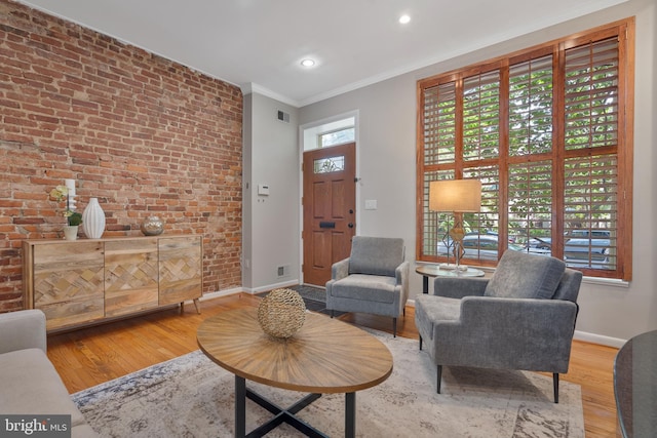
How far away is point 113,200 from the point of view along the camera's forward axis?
315 centimetres

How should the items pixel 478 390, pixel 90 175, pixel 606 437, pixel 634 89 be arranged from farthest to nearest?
pixel 90 175 → pixel 634 89 → pixel 478 390 → pixel 606 437

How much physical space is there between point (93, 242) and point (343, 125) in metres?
3.32

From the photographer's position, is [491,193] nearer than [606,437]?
No

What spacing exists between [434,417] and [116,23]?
13.3 feet

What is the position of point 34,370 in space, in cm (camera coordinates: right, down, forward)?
(-116, 60, 122)

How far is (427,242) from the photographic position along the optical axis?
141 inches

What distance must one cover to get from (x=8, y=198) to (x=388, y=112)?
3.83 m

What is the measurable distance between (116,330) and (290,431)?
2275 mm

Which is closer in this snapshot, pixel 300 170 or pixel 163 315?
pixel 163 315

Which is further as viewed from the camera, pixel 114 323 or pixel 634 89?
pixel 114 323

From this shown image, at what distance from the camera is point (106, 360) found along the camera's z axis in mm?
2289

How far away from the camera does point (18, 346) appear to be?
1438 millimetres

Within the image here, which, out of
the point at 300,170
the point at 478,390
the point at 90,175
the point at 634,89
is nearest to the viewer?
the point at 478,390

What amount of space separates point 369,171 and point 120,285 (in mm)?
2990

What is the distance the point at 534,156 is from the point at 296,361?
9.43 feet

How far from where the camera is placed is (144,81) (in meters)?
3.38

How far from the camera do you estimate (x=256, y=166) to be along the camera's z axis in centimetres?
429

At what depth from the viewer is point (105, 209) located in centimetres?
309

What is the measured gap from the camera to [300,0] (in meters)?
2.57

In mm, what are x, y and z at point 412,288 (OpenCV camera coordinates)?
(1004, 838, 3699)

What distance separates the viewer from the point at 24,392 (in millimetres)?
1081

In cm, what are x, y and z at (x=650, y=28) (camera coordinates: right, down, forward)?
(250, -149, 240)
